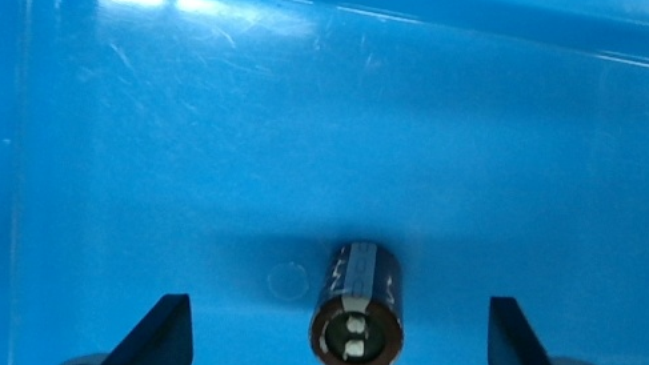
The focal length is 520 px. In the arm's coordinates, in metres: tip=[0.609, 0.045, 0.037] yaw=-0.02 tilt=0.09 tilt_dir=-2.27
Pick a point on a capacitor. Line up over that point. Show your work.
Capacitor: at (356, 311)
Where the gripper would land: (339, 327)
Gap right in the picture ~ 0.006 m
Gap up in the picture ~ 0.007 m
Picture right, in the arm's axes = (cos(yaw), sin(yaw)) = (cos(-0.02), sin(-0.02)) = (1.000, -0.020)
Picture up, in the arm's axes = (-sin(yaw), cos(yaw)) = (0.020, 1.000)
Move = gap right * picture right + gap up * picture up = 0.006 * (1.000, -0.020) + 0.007 * (0.020, 1.000) = (0.006, 0.007) m
Goal = tip + move = (0.609, 0.045) + (0.006, 0.007) = (0.615, 0.052) m
Length of the move = sqrt(0.006**2 + 0.007**2) = 0.009 m
Lined up before moving (within 0.02 m)? 0.009 < 0.02, so yes
